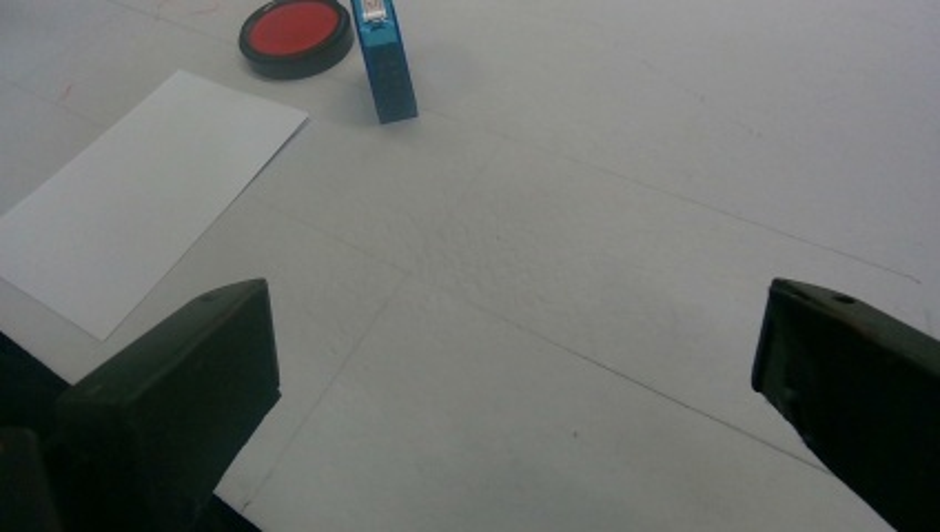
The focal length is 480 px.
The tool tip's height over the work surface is 8.2cm.
